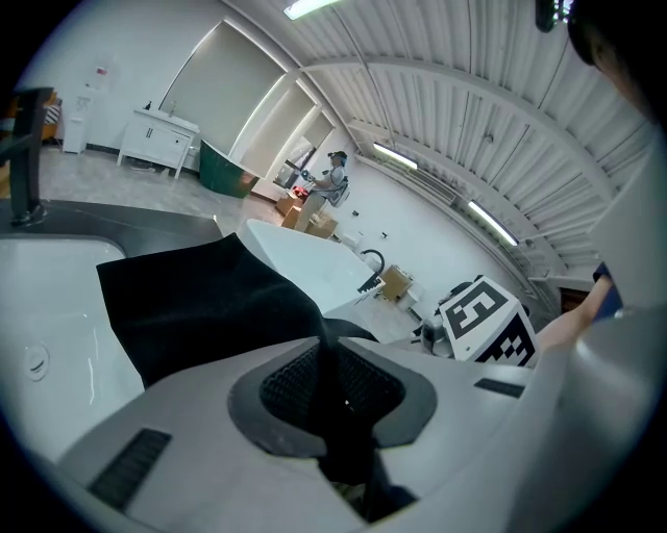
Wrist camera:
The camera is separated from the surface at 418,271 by 4.0 m.
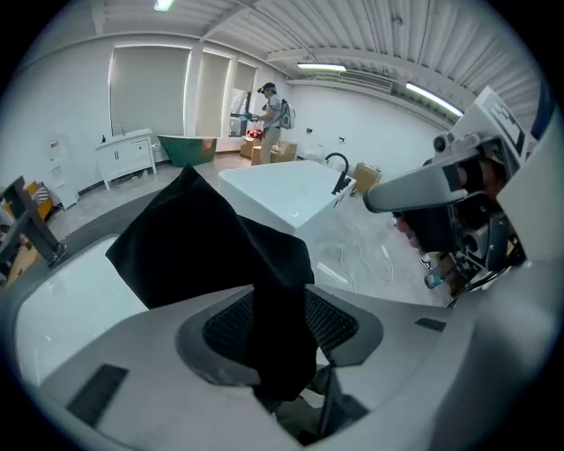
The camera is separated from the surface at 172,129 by 2.1 m.
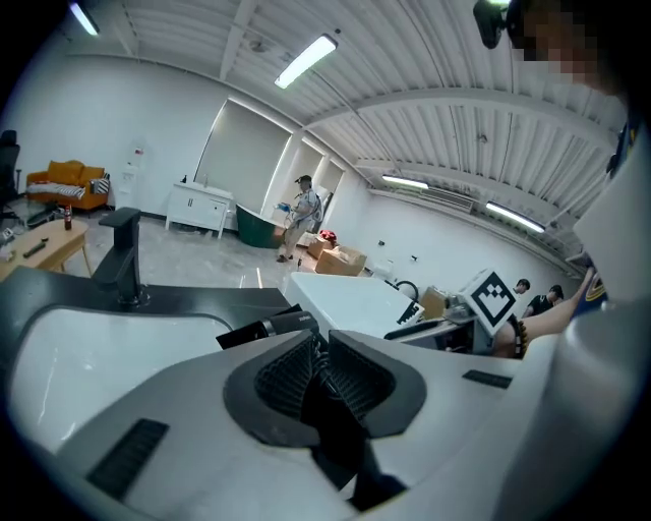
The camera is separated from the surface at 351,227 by 5.3 m.
